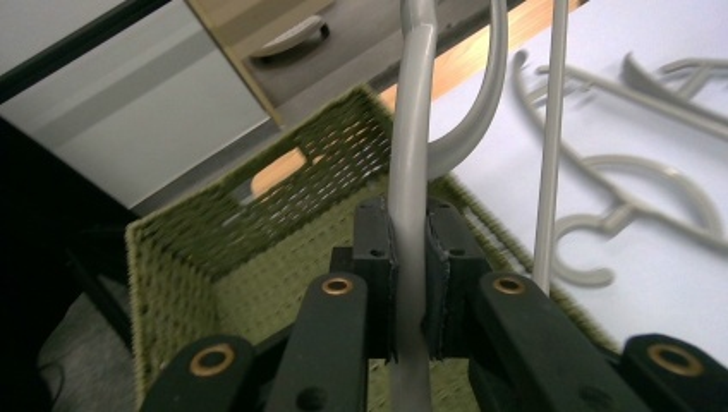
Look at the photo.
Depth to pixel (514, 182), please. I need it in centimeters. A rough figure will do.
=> ~37 cm
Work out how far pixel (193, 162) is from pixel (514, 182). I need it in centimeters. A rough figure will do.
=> ~136 cm
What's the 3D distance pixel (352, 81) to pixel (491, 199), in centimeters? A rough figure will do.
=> ~133 cm
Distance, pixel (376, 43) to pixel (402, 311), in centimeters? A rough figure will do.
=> ~175 cm
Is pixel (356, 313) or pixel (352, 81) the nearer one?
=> Pixel (356, 313)
